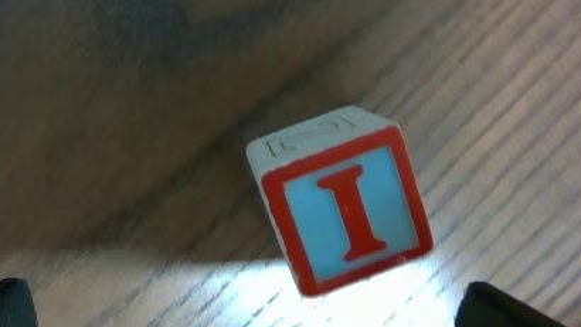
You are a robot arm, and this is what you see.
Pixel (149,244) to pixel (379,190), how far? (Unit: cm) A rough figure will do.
~6 cm
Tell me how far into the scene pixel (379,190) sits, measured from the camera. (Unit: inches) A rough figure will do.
About 4 in from the camera.
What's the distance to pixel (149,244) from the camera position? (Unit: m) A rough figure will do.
Maybe 0.12 m.
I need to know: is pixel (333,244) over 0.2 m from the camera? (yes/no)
no
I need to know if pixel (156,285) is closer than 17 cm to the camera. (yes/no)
yes
